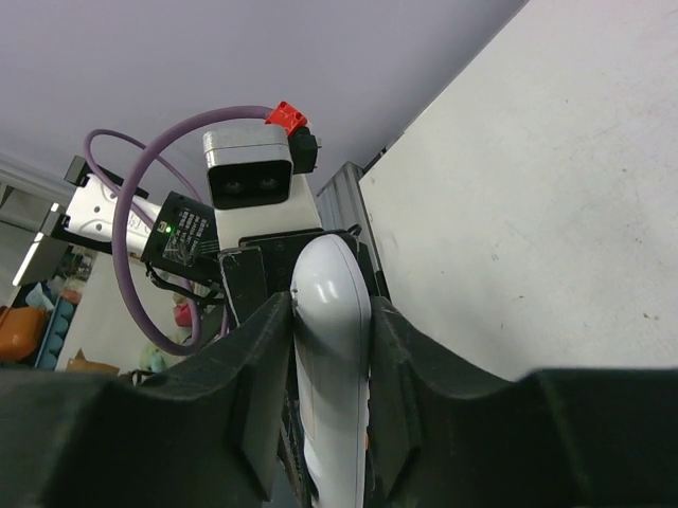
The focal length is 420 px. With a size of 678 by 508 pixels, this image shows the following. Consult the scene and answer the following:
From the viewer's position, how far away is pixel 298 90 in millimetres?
630

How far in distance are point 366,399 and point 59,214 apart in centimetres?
42.9

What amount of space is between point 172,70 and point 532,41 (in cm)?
47.3

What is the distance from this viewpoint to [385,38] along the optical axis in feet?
1.942

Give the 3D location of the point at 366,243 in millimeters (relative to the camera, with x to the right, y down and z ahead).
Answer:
(42, -12, 600)

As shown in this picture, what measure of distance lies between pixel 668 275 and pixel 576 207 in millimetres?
96

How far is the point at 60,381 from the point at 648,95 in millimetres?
453

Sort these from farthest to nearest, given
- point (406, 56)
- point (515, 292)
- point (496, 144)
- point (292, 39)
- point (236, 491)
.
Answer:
point (406, 56)
point (292, 39)
point (496, 144)
point (515, 292)
point (236, 491)

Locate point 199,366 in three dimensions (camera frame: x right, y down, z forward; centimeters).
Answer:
(-2.7, 2.3, 8.2)

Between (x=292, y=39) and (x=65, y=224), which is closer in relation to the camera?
(x=65, y=224)

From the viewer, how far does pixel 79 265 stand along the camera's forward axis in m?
2.644

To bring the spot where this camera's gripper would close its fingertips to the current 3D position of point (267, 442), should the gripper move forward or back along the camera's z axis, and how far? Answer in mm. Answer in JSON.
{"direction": "back", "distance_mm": 44}

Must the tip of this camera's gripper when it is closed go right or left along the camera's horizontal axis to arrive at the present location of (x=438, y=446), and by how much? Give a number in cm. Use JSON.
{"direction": "right", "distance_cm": 1.7}

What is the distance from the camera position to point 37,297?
7.880 feet

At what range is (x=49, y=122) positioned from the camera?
0.612 m

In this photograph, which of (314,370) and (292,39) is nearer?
(314,370)

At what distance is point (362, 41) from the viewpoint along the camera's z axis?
1.938 ft

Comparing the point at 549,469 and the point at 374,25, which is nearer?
the point at 549,469

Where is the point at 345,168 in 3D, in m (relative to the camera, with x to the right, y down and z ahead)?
(0.016, -0.146, 0.730)

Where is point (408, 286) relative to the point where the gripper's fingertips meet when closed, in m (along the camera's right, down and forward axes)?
(0.088, 0.022, 0.349)

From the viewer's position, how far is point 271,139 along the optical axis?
0.674 ft

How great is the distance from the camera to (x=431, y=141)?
570 millimetres

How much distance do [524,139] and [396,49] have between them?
0.867 ft

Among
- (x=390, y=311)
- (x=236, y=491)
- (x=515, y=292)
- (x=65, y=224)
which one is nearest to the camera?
(x=236, y=491)

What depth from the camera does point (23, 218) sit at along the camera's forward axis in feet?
7.842

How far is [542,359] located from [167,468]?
1.147 ft

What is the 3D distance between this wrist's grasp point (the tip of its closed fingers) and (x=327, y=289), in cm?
2.4
